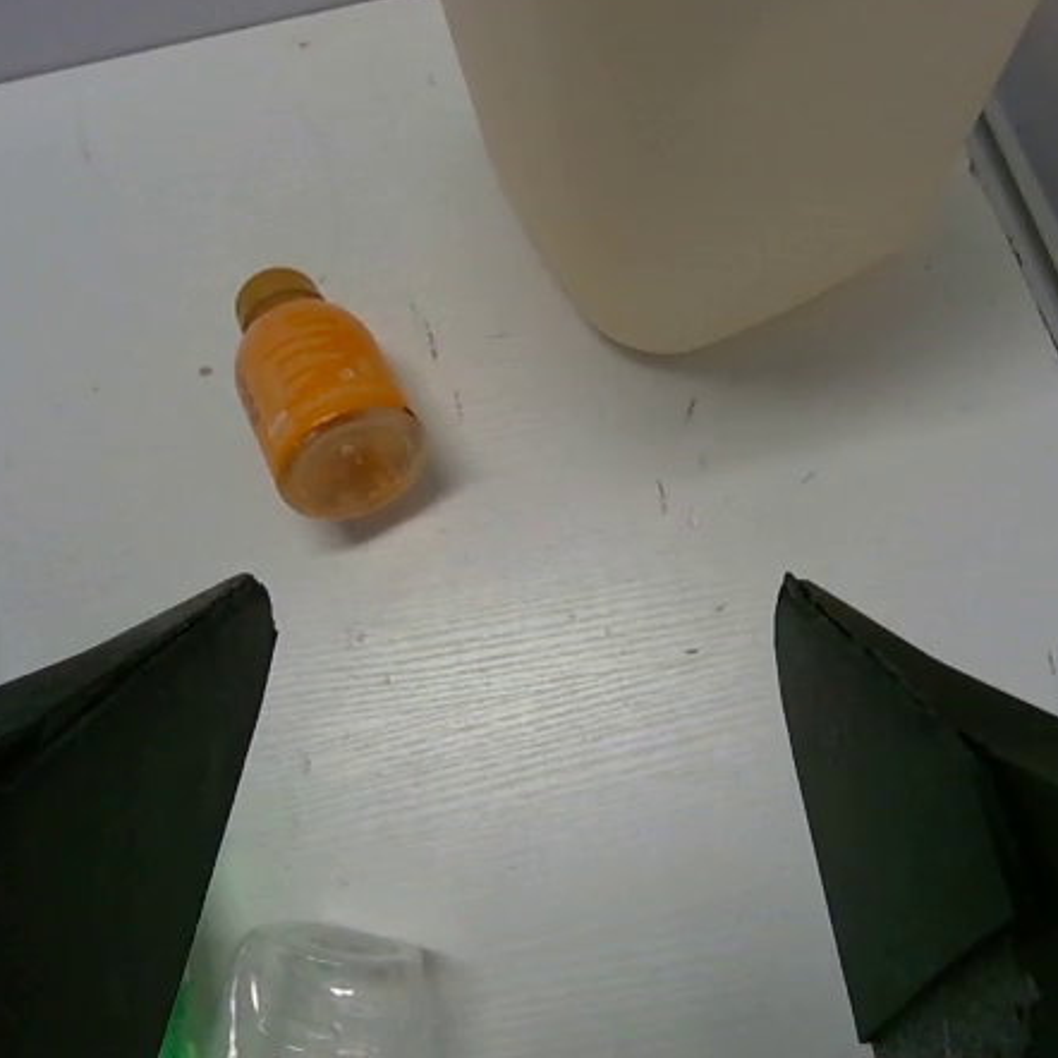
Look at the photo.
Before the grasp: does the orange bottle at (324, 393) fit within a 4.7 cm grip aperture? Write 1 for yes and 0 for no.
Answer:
0
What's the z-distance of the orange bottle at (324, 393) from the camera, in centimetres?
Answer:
35.9 cm.
